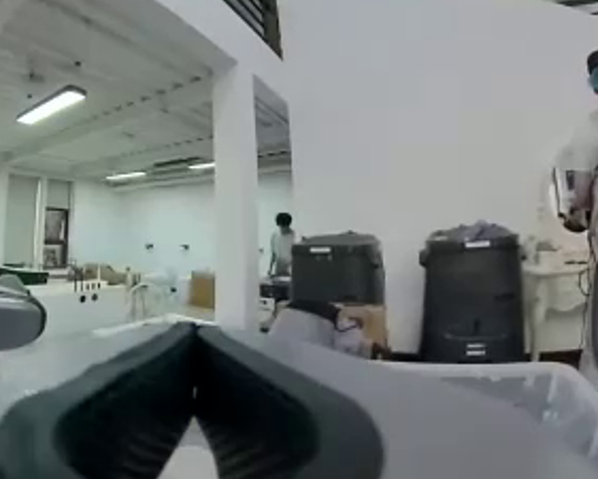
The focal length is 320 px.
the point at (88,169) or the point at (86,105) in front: point at (86,105)
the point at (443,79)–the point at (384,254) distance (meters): 1.47
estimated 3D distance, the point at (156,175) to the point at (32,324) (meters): 5.47
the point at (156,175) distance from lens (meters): 4.99
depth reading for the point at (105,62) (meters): 2.04
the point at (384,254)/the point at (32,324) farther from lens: point at (384,254)
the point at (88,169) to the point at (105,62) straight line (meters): 3.37
